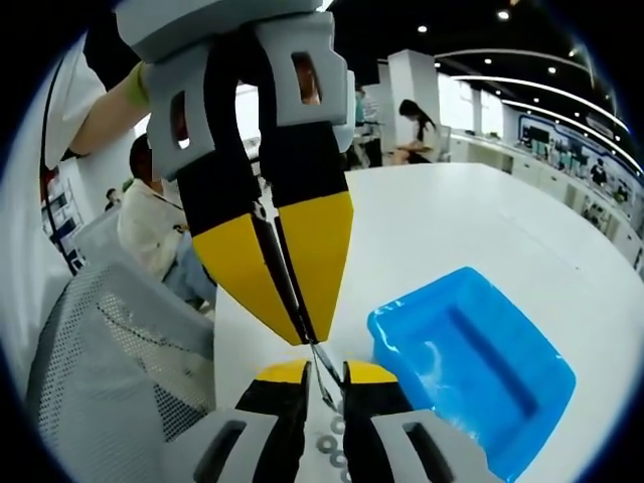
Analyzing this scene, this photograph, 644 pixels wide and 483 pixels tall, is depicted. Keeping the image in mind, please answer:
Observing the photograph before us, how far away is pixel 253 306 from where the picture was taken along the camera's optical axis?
0.204 feet

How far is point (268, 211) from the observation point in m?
0.466

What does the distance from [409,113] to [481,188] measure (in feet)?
5.537

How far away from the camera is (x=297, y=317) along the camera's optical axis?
7.0 centimetres

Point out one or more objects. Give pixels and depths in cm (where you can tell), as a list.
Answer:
- tweezers [327, 396]
- blue container [428, 307]: 17.1 cm
- counter [483, 212]: 36.6 cm

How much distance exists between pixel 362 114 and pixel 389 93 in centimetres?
308.0

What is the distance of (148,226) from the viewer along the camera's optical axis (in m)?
0.593

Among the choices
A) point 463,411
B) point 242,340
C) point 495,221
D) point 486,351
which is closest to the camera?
point 463,411

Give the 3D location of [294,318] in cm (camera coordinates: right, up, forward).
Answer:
(-1.0, -2.0, 6.8)

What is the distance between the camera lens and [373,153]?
227.1cm

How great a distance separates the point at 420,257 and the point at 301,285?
0.842 ft

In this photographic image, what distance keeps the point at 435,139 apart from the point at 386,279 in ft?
6.952

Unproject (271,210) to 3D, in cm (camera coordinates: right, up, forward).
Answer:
(-12.2, 10.8, 46.7)

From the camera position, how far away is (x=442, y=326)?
0.180m

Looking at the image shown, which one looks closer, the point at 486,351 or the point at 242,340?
the point at 486,351

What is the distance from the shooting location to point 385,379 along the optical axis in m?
0.077

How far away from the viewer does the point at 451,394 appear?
124 millimetres

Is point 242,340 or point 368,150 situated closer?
point 242,340
